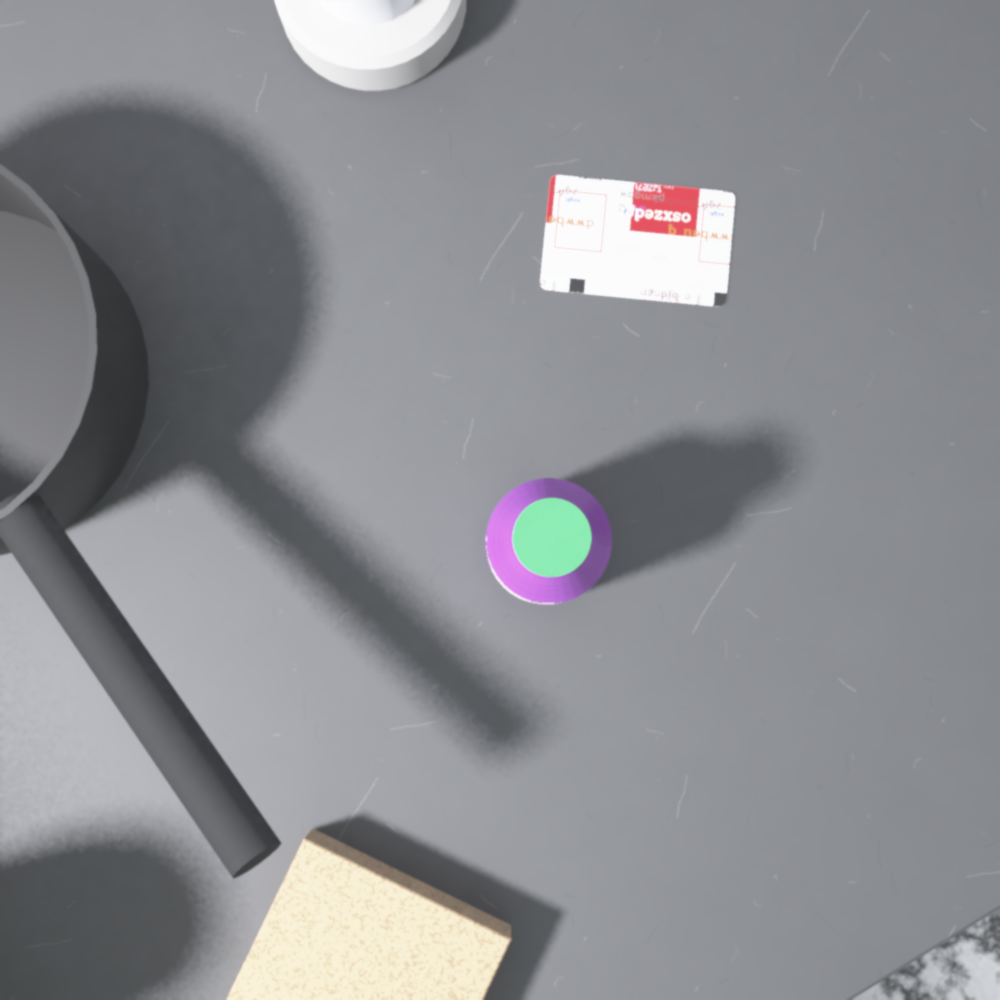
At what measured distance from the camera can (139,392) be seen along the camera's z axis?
645 millimetres

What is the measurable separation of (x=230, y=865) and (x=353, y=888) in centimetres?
10.4

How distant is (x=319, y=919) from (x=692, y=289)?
0.327 meters

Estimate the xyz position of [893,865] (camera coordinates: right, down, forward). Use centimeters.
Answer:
(17.7, 16.4, 64.7)

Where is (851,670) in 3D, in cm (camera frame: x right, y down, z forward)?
(16.0, 7.7, 65.3)

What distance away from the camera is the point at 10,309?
660mm

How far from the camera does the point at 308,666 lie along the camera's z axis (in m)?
0.653

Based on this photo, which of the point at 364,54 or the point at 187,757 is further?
the point at 364,54

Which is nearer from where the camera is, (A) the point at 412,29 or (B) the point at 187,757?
(B) the point at 187,757

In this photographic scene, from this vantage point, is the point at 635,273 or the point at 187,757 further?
the point at 635,273

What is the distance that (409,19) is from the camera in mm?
638

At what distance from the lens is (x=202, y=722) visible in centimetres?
65.1

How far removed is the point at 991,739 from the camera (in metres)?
0.651

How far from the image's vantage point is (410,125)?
2.199 feet

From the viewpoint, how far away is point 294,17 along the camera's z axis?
2.093 ft

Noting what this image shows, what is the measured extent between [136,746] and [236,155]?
276 millimetres

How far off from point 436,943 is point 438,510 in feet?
0.623
